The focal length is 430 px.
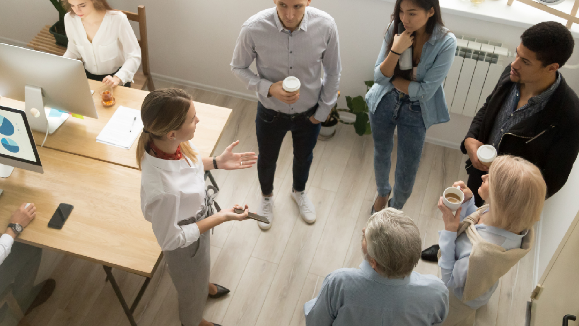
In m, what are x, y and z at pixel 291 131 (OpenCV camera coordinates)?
(0.01, -0.19, 2.55)

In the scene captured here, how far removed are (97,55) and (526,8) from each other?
3001 mm

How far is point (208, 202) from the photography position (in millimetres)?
2098

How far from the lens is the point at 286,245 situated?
2924 millimetres

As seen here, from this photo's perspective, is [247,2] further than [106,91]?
Yes

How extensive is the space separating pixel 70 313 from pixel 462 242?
2.25 metres

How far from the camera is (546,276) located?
245cm

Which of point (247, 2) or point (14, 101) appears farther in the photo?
point (247, 2)

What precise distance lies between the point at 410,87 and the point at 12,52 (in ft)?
6.86

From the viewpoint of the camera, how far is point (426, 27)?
2.09 metres

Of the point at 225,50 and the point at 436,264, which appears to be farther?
the point at 225,50

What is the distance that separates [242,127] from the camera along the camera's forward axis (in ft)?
12.2

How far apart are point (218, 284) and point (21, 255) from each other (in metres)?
1.11

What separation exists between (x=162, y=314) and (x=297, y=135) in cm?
136

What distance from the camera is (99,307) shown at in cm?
259

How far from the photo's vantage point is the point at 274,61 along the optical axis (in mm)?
2219

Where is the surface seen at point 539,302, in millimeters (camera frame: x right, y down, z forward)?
(1447, 809, 2477)

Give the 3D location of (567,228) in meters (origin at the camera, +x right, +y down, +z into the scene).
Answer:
(1.57, 0.37, 2.40)

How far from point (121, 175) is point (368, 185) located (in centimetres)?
183

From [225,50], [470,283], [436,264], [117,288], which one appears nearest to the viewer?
[470,283]

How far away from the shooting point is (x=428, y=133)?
11.8 ft

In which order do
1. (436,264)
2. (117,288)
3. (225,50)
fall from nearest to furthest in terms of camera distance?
(117,288) → (436,264) → (225,50)

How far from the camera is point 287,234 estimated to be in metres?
2.99
